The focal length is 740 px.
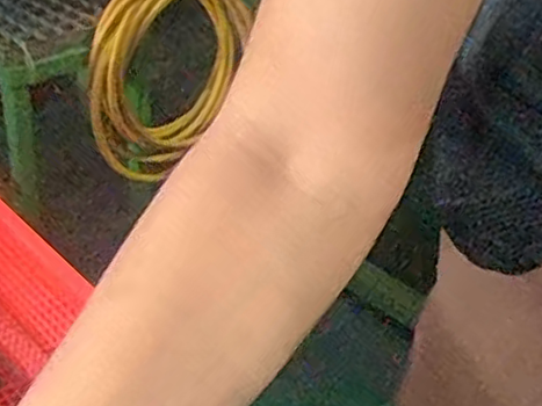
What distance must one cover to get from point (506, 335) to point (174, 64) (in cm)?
105.1

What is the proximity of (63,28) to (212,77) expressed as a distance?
1.140ft

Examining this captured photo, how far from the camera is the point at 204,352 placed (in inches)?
10.69

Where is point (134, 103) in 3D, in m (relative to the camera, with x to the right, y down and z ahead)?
(-0.254, -0.182, 1.345)

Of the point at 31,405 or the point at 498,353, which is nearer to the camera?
the point at 31,405

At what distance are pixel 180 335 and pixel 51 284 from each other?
0.943 feet

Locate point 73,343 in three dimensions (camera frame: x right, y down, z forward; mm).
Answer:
(-74, 52, 270)

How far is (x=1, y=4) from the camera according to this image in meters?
1.294

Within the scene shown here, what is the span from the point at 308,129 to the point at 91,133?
3.512ft

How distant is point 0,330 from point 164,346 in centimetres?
28.3

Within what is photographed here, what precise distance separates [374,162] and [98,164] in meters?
1.103

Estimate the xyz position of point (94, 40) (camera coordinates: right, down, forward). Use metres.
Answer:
(-0.293, -0.269, 1.208)

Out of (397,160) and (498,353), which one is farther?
(498,353)

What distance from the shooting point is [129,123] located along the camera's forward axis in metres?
1.347

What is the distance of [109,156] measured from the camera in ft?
4.360

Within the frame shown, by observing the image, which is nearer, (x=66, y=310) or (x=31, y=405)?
(x=31, y=405)

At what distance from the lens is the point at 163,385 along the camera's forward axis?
0.871 feet

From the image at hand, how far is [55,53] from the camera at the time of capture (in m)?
1.176

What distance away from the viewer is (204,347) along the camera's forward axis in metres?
0.271

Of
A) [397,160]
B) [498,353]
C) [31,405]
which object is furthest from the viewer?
[498,353]

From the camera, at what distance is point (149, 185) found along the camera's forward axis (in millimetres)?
1436

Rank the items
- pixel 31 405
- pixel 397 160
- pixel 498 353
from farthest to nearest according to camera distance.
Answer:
pixel 498 353 > pixel 397 160 > pixel 31 405

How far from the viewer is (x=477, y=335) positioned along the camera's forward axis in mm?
484
